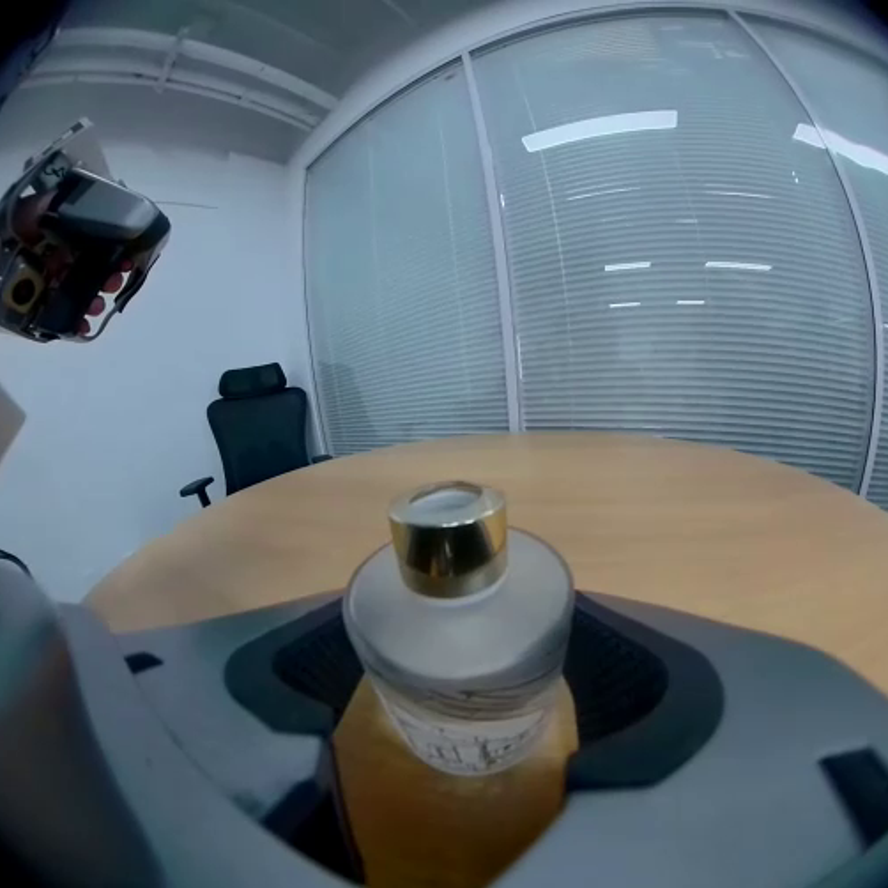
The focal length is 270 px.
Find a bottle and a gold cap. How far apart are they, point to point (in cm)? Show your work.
Bottle: at (459, 620), depth ≈ 6.2 cm
Gold cap: at (450, 533), depth ≈ 6.0 cm
Difference across the image ≈ 2.4 cm
Depth difference = 6.2 − 6.0 = 0.2 cm
Straight-line distance = √(difference across the image² + depth difference²) = √(2.4² + 0.2²) = 2.4 cm
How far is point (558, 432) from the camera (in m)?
0.716
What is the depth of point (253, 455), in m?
1.143
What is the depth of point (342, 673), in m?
0.066
